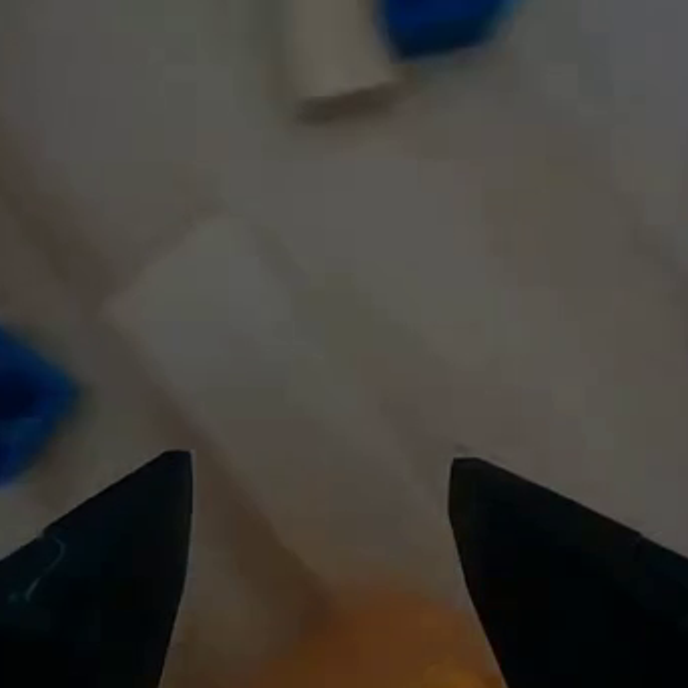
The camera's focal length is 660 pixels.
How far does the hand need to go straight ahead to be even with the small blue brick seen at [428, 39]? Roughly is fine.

0.09 m.

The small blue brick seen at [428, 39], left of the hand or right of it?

My answer: right.

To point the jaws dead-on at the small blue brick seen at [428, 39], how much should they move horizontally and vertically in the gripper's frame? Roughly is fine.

Move the gripper 0.03 m right and 0.08 m up.

